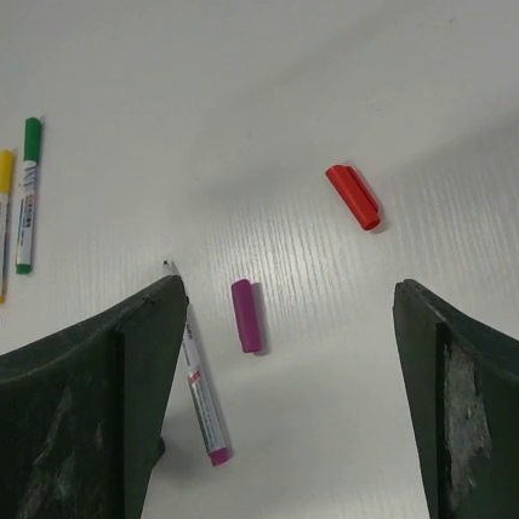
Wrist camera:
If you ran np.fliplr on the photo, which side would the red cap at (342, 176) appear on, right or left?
left
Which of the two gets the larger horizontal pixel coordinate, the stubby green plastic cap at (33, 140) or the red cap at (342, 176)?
the red cap
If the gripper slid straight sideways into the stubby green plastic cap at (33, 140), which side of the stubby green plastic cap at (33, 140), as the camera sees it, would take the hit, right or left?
right
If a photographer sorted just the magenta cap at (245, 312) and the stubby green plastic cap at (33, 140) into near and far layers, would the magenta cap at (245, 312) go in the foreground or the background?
the foreground
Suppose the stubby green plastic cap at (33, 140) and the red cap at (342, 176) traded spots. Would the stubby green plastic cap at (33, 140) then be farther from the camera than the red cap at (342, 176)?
no
